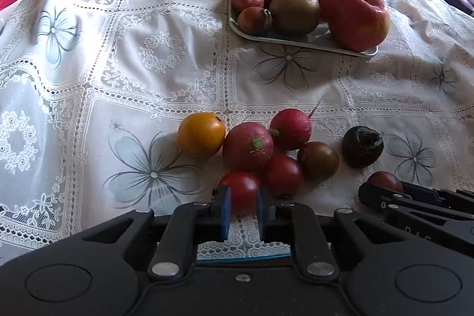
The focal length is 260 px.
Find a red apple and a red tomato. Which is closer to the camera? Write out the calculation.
Red apple: at (358, 21), depth ≈ 24.9 cm
Red tomato: at (244, 184), depth ≈ 19.6 cm
Depths: 19.6 < 24.9
Closer to the camera: red tomato
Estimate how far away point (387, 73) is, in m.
0.309
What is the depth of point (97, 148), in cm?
17.5
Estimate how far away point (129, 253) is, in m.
0.067
